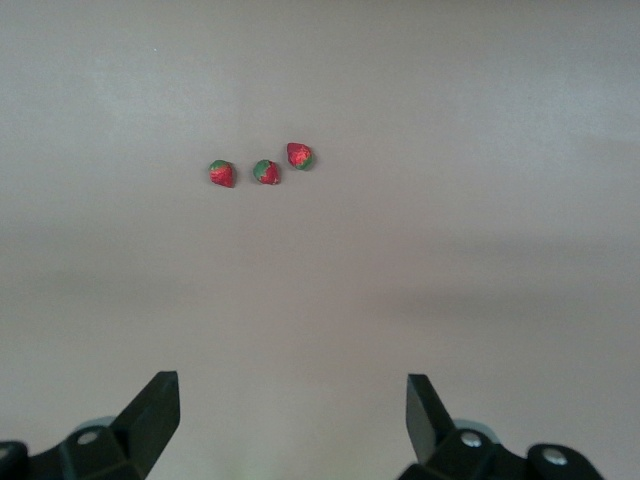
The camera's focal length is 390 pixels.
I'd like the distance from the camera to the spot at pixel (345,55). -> ~49.7cm
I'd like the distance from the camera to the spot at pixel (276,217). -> ~55.0cm
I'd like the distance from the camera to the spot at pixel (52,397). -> ~62.8cm
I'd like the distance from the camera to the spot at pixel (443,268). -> ~56.0cm
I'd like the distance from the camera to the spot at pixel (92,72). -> ~51.0cm
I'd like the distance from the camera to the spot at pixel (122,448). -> ~11.0cm
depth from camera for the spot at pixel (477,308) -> ~57.3cm
